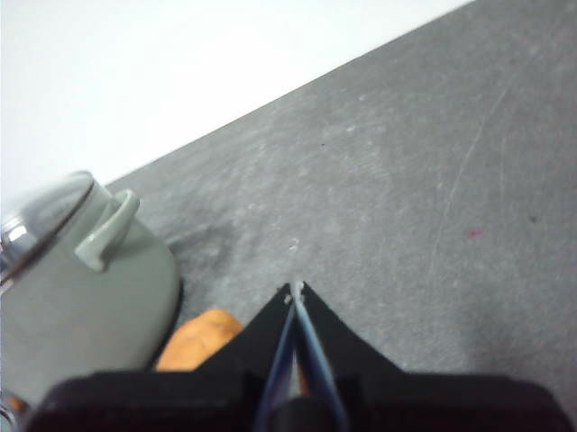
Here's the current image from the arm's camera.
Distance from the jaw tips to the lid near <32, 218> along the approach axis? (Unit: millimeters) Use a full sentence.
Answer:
Along the tool axis, the lid near <32, 218> sits beyond the tool tip by 278 mm.
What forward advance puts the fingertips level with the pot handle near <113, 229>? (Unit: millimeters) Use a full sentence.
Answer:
Along where the gripper points, the separation between its tips and the pot handle near <113, 229> is 161 mm.
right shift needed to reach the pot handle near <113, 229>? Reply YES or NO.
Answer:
NO
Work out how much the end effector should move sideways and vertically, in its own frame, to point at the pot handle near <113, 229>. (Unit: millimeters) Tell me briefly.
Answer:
You'd move 134 mm to the left and 47 mm down.
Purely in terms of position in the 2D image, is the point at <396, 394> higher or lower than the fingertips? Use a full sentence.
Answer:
The point at <396, 394> is lower in the 2D image.
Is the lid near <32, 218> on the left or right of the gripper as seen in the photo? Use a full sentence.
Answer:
To reach the lid near <32, 218>, the hand has to go left.
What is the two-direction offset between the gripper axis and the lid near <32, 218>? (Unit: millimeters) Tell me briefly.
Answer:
You'd move 271 mm to the left and 84 mm down.
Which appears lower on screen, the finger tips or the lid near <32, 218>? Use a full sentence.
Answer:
In the picture, the finger tips appear lower than the lid near <32, 218>.
